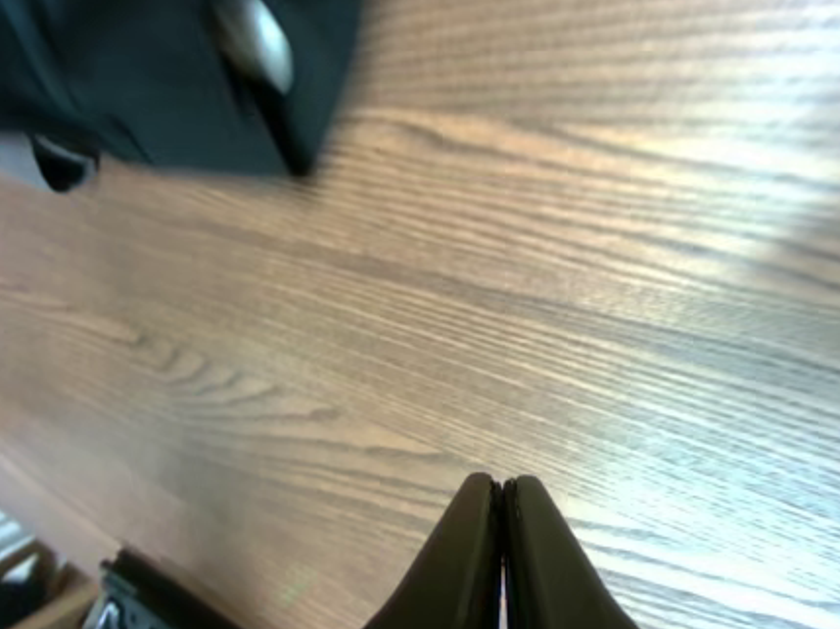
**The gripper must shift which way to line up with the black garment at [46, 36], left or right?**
Left

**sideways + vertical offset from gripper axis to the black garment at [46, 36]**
10.1 inches left, 1.8 inches up

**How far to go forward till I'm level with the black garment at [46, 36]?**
11.9 inches

